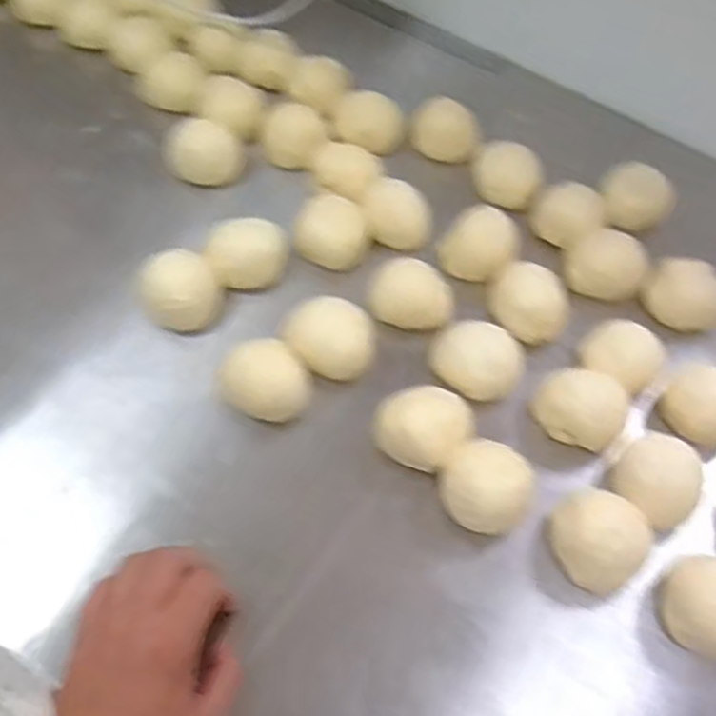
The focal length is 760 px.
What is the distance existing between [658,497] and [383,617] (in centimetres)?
19.8

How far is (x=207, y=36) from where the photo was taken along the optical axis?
2.427 feet

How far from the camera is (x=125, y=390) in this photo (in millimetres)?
527

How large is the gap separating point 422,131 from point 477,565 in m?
0.392

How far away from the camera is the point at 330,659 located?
0.443m

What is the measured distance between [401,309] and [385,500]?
0.504ft

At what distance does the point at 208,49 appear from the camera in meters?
0.731

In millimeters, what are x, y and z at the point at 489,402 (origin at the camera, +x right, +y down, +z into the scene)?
(96, 32, 547)

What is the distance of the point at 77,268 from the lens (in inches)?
23.78

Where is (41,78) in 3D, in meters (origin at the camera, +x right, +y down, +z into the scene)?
(-0.305, -0.269, 0.727)

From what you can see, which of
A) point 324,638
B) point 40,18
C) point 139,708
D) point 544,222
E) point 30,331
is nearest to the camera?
point 139,708

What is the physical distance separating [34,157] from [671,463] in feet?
1.886

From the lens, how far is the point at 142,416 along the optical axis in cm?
52.0

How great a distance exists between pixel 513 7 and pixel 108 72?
1.412 feet

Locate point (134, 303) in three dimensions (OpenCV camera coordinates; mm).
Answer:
(-164, -40, 554)

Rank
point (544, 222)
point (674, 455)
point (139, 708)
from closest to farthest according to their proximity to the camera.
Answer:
point (139, 708)
point (674, 455)
point (544, 222)

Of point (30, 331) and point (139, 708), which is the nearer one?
point (139, 708)

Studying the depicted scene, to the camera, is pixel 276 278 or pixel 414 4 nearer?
pixel 276 278

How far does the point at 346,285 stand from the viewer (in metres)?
0.611

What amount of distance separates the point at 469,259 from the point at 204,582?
0.321m

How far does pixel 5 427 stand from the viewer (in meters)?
0.491

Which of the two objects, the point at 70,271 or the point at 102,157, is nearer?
the point at 70,271

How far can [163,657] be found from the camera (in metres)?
0.393
